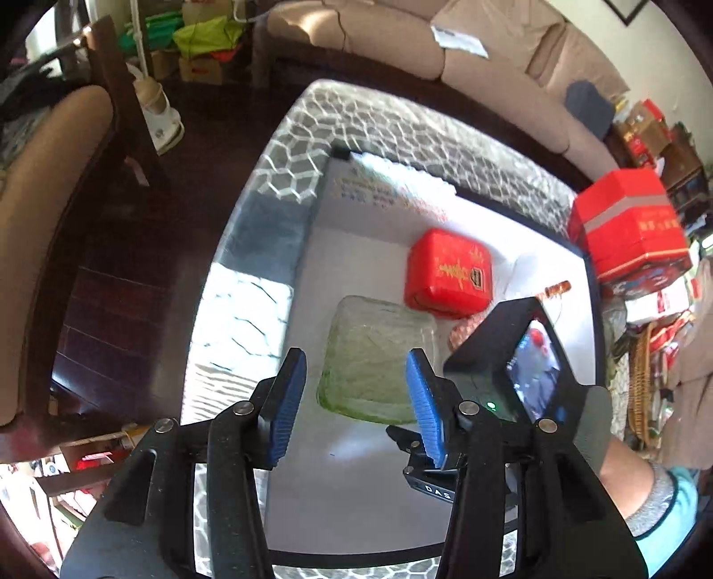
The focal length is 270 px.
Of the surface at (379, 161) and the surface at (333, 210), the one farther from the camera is the surface at (333, 210).
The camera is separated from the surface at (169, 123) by 67.8 cm.
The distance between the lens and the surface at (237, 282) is 24.8 cm.
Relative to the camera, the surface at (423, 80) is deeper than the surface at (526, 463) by 66.3 cm.
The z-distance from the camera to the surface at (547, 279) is 28.6 cm.
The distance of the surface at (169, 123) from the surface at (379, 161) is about 96.1 cm.
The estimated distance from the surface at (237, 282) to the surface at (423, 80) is 90.8 cm.
